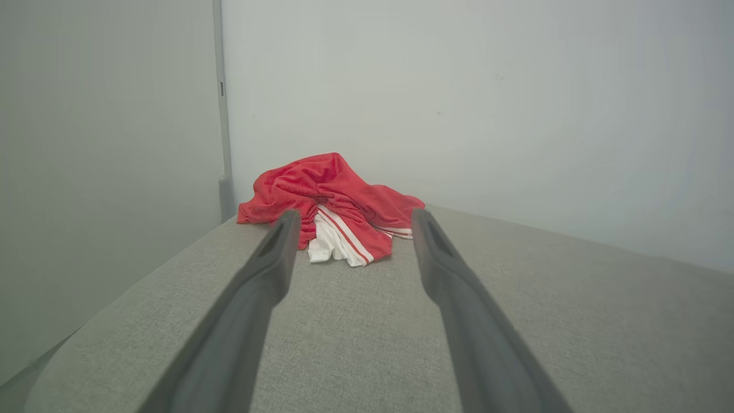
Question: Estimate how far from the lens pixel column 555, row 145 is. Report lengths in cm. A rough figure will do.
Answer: The picture puts pixel column 555, row 145 at a depth of 61 centimeters.

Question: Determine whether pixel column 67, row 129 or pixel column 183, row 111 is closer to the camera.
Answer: When pixel column 67, row 129 and pixel column 183, row 111 are compared by distance to the camera, the closer is pixel column 67, row 129.

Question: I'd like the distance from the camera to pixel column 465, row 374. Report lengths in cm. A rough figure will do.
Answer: Relative to the camera, pixel column 465, row 374 sits at a depth of 6 centimeters.

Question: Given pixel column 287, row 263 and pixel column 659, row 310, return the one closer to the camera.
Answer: Comparing pixel column 287, row 263 and pixel column 659, row 310, the smaller distance from the camera belongs to pixel column 287, row 263.

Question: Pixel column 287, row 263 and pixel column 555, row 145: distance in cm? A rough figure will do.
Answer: The segment joining pixel column 287, row 263 and pixel column 555, row 145 has a length of 70 centimeters.

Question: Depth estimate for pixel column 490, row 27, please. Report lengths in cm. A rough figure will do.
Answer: From the viewpoint of this photo, pixel column 490, row 27 is 58 centimeters away.

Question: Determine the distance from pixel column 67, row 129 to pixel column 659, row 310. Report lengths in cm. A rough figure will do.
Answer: The real-world distance between pixel column 67, row 129 and pixel column 659, row 310 is approximately 92 centimeters.

